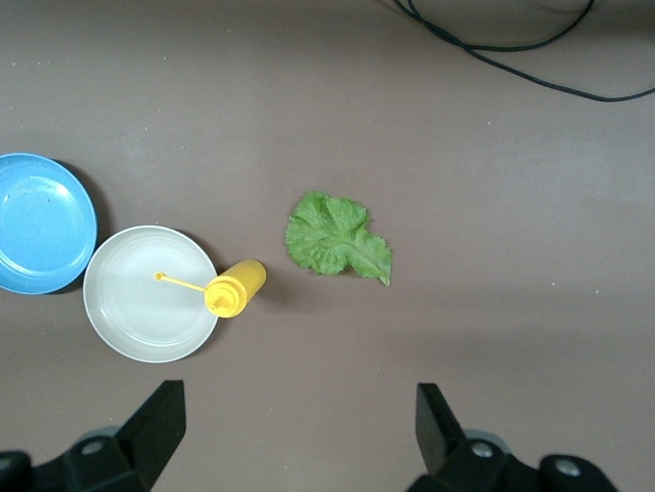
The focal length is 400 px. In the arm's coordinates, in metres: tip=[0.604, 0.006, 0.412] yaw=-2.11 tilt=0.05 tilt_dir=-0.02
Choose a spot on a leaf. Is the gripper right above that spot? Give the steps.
Leaf: at (329, 238)
Going straight down, the gripper lands at: (326, 270)
Gap right in the picture ≈ 0.004 m
Gap up in the picture ≈ 0.044 m
Picture right, in the arm's axes = (cos(yaw), sin(yaw)) = (cos(-2.11), sin(-2.11)) = (-0.513, -0.858)
Picture up, in the arm's axes = (-sin(yaw), cos(yaw)) = (0.858, -0.513)
Move = gap right · picture right + gap up · picture up = 0.004 · (-0.513, -0.858) + 0.044 · (0.858, -0.513) = (0.036, -0.026) m
New position = tip + move = (0.604, 0.006) + (0.036, -0.026) = (0.640, -0.020) m
Distance to move = √(0.036² + (-0.026)²) = 0.044 m
Lined up (within 0.02 m)? 0.044 ≥ 0.02, so no
